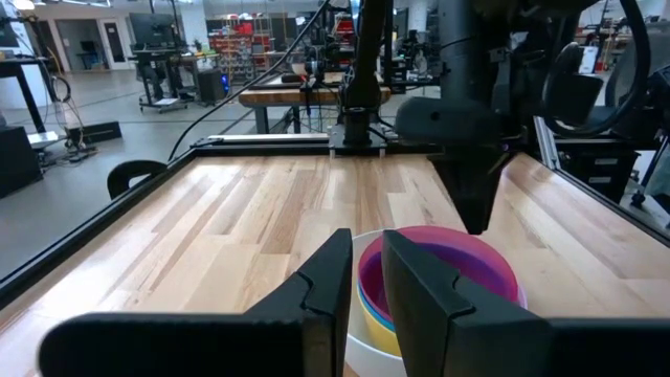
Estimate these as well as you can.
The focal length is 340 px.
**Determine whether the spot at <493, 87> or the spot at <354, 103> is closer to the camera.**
Closer: the spot at <493, 87>

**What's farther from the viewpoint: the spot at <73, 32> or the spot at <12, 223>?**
I'd go with the spot at <73, 32>.

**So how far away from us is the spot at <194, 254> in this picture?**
0.43 m from the camera.

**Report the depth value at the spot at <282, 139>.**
Maybe 0.86 m.

